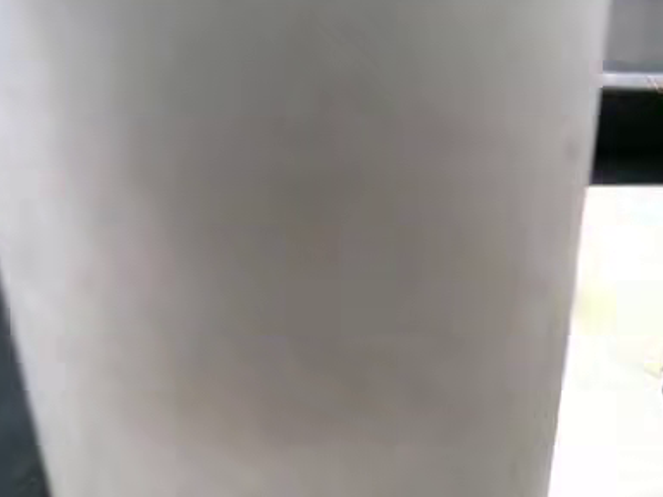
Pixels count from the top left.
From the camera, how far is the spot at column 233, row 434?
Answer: approximately 5.3 cm
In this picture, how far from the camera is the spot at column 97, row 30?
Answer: approximately 4.6 cm
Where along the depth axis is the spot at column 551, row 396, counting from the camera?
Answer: approximately 5.9 cm
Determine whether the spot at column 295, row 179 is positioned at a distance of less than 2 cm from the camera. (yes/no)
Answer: no
